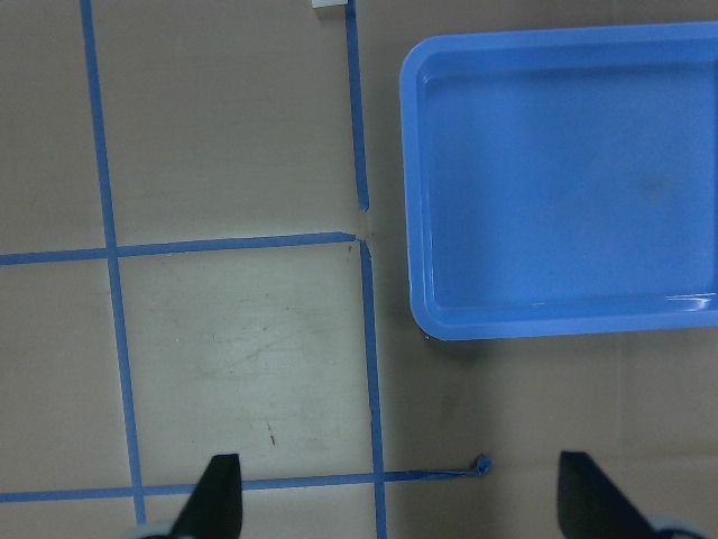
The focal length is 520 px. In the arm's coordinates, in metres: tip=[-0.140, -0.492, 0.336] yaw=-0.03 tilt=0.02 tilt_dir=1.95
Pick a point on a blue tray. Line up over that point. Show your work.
Blue tray: at (559, 146)
Going straight down, the gripper lands at: (377, 298)
Gap right in the picture ≈ 0.170 m
Gap up in the picture ≈ 0.142 m
Picture right, in the arm's axes = (cos(yaw), sin(yaw)) = (cos(-0.03), sin(-0.03)) = (1.000, -0.030)
Picture up, in the arm's axes = (-sin(yaw), cos(yaw)) = (0.030, 1.000)
Move = gap right × picture right + gap up × picture up = 0.170 × (1.000, -0.030) + 0.142 × (0.030, 1.000) = (0.174, 0.137) m
Target = tip + move = (-0.140, -0.492) + (0.174, 0.137) = (0.034, -0.355) m
Length of the move = √(0.174² + 0.137²) = 0.221 m
Lined up to begin with (within 0.02 m)? 0.221 ≥ 0.02, so no
